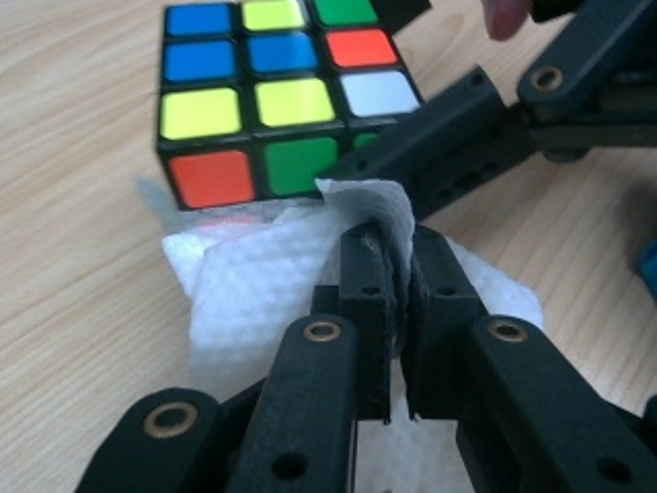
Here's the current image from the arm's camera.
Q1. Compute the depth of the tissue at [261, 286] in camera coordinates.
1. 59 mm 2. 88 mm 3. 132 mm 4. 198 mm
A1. 2. 88 mm

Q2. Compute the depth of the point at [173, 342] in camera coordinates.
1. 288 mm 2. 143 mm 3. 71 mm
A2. 2. 143 mm

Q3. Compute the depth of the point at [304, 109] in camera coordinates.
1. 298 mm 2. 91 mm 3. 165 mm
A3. 2. 91 mm

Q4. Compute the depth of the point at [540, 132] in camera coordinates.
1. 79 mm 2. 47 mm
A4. 1. 79 mm

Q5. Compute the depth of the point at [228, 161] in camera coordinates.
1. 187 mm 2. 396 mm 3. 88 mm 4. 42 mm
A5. 3. 88 mm

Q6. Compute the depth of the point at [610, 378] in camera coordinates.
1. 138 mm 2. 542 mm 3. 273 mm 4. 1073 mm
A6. 1. 138 mm

